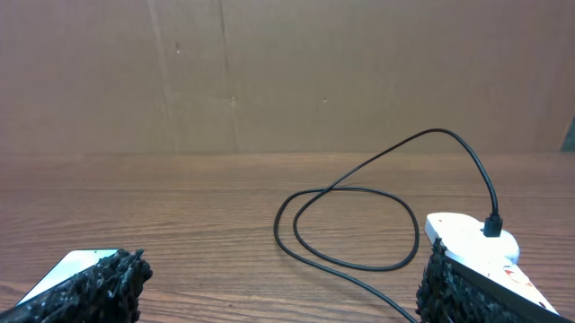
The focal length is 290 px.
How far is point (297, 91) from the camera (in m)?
0.593
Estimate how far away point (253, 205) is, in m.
0.466
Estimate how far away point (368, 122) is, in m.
0.603
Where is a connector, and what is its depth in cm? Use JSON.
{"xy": [494, 221], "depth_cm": 27.9}
